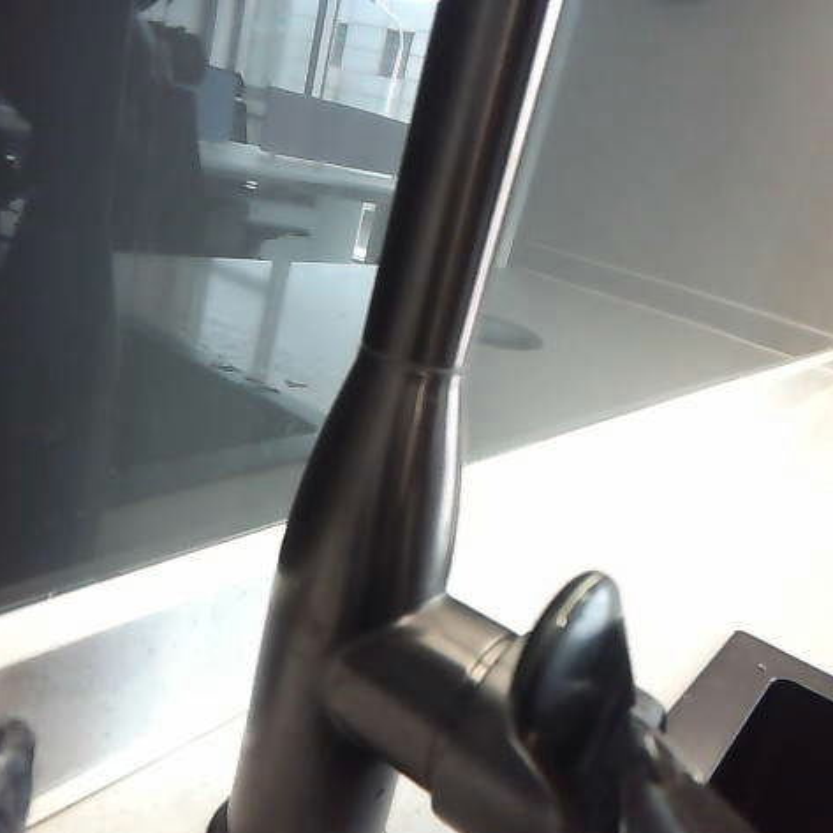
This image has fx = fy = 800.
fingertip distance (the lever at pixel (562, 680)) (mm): 29
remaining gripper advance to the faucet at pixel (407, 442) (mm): 81
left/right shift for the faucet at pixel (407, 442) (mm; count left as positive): -10
